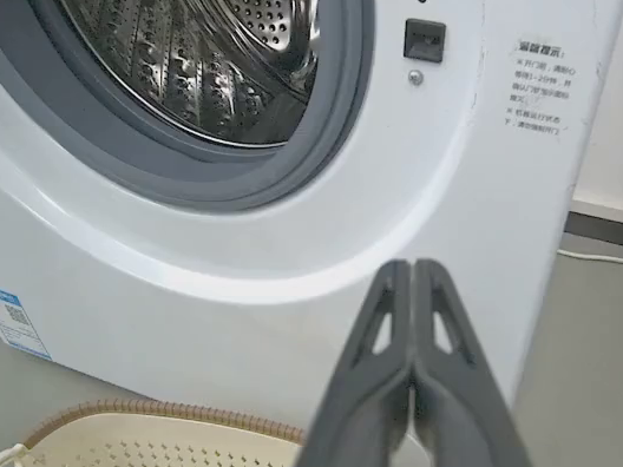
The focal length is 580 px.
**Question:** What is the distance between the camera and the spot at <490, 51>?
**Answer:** Its depth is about 28.3 cm.

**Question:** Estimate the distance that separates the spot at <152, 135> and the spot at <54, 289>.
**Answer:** My estimate is 19.9 cm.

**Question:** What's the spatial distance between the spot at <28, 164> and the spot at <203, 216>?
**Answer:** About 18.2 cm, straight-line.

